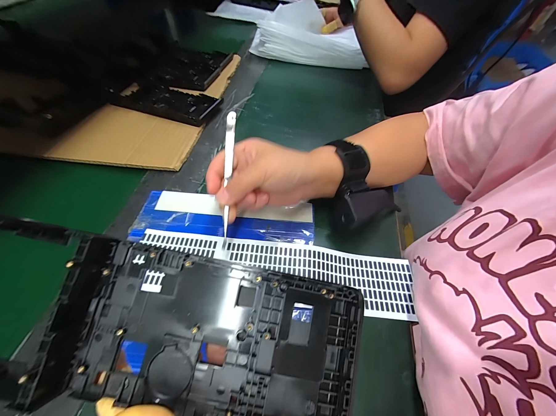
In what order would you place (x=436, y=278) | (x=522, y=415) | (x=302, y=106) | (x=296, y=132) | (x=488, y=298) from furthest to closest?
(x=302, y=106)
(x=296, y=132)
(x=436, y=278)
(x=488, y=298)
(x=522, y=415)

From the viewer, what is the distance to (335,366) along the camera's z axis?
0.125 metres

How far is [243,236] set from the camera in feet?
0.866

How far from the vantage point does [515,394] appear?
4.94 inches

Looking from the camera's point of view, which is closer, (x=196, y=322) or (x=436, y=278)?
(x=196, y=322)

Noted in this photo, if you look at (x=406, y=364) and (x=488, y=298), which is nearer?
(x=488, y=298)

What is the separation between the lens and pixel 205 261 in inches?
5.13

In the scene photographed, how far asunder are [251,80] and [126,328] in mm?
519

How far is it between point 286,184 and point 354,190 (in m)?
0.084

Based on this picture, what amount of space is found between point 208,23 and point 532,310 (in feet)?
3.072

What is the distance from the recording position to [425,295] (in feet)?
0.666

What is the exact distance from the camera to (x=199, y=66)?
488 millimetres

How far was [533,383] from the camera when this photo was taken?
129mm

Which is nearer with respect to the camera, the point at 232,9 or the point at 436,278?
the point at 436,278

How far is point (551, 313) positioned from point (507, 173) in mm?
131

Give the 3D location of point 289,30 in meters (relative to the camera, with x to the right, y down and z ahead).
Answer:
(0.026, -0.397, 0.524)

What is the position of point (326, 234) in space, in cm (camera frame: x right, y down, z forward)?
(5.9, 3.2, 28.5)

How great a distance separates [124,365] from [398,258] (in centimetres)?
26.4

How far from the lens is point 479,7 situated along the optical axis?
0.368 meters

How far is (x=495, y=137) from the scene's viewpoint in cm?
22.2

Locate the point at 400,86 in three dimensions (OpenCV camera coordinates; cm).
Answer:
(22.0, -22.0, 42.2)

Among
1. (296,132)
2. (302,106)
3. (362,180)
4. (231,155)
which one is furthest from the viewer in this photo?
(302,106)

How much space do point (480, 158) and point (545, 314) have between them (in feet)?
0.513
